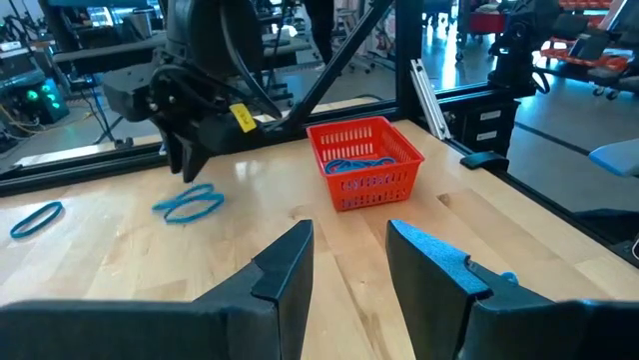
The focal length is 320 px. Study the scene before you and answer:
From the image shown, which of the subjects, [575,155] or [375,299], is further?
[575,155]

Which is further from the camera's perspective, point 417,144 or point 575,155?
point 575,155

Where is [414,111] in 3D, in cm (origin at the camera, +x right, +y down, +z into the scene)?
(17.0, -13.2, 59.2)

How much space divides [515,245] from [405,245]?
26.4 centimetres

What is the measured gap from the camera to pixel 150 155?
1.750 feet

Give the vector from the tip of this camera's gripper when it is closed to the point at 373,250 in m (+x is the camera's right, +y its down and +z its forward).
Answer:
(0.040, 0.046, 0.203)

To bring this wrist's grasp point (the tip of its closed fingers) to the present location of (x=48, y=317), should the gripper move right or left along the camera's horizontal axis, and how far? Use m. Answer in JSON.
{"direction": "left", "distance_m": 0.040}

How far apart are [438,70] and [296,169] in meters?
3.052

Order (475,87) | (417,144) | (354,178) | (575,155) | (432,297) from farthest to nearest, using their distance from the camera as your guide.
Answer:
(575,155), (475,87), (417,144), (354,178), (432,297)

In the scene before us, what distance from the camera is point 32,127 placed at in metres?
3.355

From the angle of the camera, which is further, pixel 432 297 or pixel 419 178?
pixel 419 178

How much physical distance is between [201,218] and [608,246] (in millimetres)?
416

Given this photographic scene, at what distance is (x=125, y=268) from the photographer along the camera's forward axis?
1.075 feet

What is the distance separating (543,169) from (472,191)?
1.847m

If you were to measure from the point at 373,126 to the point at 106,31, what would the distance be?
0.964 meters

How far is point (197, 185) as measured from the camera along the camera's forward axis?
18.30 inches

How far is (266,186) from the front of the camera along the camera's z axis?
442 mm

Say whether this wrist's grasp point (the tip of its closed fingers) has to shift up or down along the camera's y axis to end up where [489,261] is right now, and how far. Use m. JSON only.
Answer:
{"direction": "down", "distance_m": 0.050}

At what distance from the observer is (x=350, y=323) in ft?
0.810

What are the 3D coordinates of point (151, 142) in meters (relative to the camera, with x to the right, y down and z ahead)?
(-0.330, -0.079, 0.622)

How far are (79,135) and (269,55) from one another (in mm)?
2924

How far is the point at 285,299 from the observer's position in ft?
0.204

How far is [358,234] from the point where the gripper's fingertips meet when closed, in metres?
0.231

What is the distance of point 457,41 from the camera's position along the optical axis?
11.693 feet

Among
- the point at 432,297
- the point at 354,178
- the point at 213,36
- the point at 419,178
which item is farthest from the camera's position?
the point at 419,178

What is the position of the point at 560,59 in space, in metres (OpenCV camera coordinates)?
(2.354, -1.222, 3.159)

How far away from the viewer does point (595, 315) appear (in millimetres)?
35
